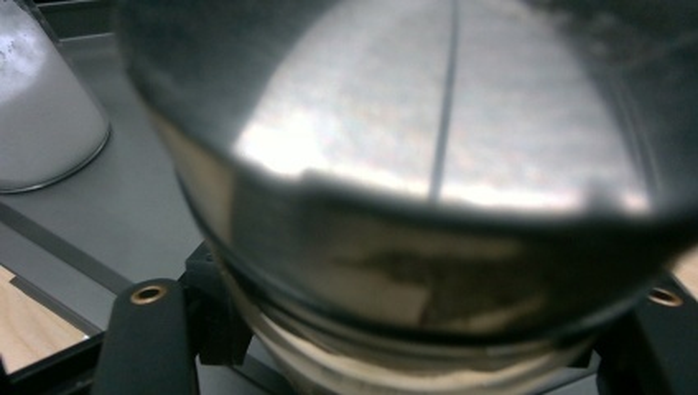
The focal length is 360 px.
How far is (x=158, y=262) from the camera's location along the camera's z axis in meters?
0.16

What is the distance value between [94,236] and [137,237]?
0.02m

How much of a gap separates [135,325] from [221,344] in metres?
0.02

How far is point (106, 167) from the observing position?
195 millimetres

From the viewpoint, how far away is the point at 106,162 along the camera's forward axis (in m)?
0.20

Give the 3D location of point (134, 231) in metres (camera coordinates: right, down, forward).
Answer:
(-0.104, 0.017, 0.173)

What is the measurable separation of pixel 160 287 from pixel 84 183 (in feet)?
0.53

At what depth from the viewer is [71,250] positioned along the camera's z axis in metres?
0.17

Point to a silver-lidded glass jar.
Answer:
(412,204)

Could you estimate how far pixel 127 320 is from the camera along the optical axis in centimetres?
5.9

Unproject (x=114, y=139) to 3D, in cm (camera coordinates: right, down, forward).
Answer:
(-13.6, -3.4, 20.6)

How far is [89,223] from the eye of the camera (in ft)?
0.57

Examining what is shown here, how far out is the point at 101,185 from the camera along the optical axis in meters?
0.19

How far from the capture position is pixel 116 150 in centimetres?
20.2
